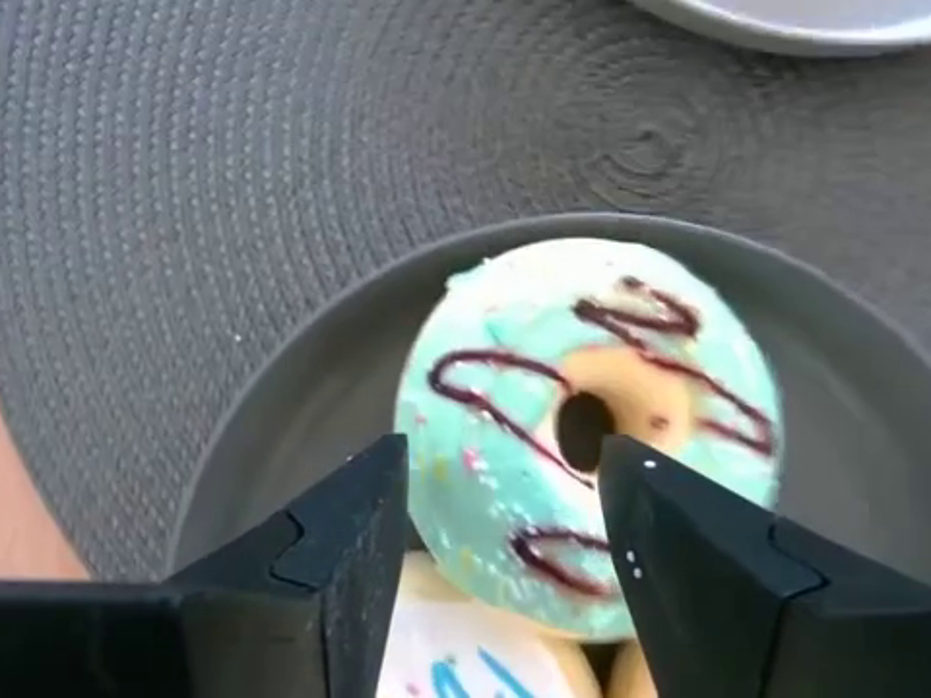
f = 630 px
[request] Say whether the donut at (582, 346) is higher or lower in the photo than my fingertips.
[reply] In the photo, the donut at (582, 346) appears higher than the fingertips.
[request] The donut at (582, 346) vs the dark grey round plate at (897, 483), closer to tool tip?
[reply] The answer is the donut.
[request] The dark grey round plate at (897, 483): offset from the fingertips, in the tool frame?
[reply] The gripper should go 4.2 inches to the right, 1.1 inches down and 1.6 inches forward.
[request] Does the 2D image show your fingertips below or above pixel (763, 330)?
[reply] The fingertips appear below pixel (763, 330) in the 2D image.
